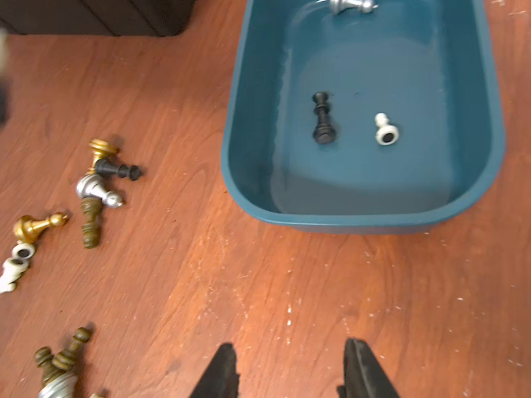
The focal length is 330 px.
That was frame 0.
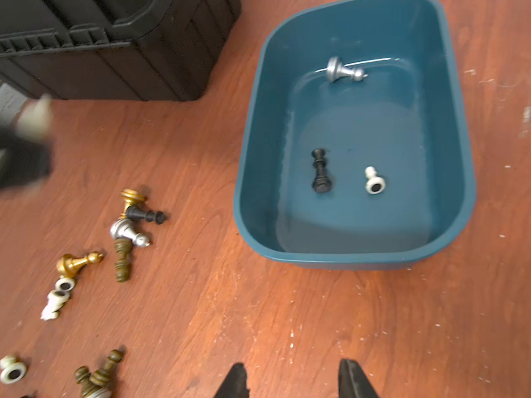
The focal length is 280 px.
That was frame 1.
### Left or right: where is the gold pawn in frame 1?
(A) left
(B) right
(A)

